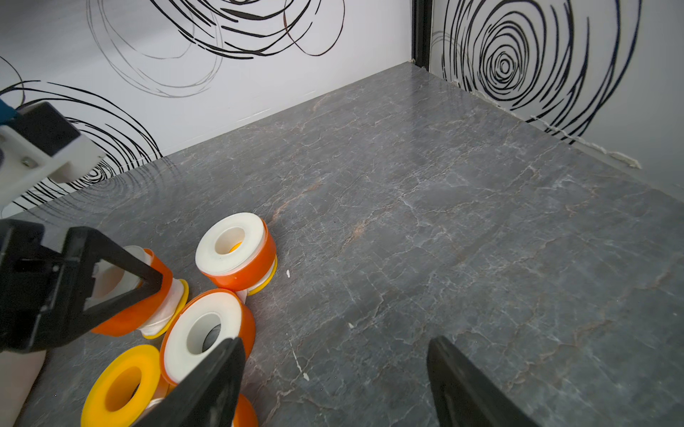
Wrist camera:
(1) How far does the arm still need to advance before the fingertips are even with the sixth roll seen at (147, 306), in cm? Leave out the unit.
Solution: 9.1
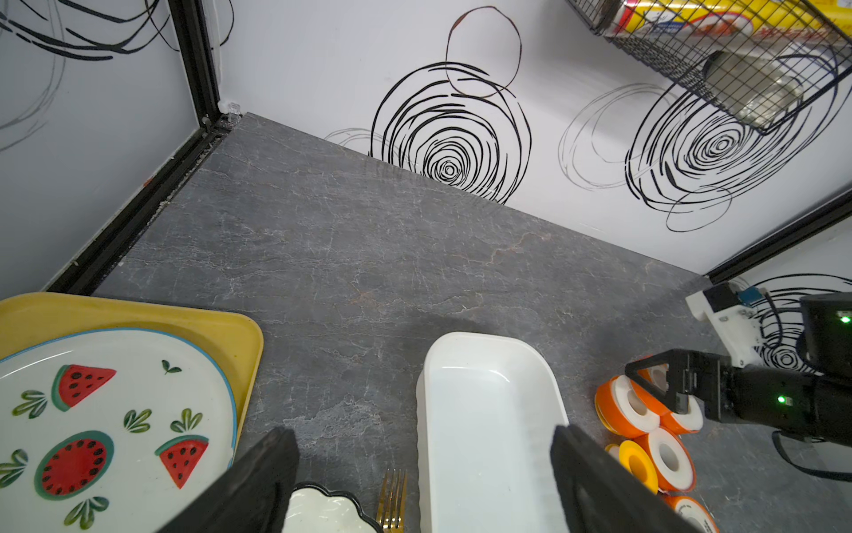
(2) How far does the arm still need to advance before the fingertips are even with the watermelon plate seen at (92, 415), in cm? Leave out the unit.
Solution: 10.4
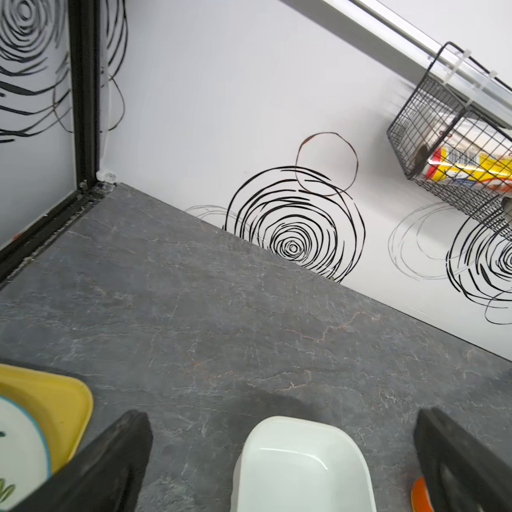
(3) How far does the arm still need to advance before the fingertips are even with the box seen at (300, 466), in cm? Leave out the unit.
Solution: 15.8
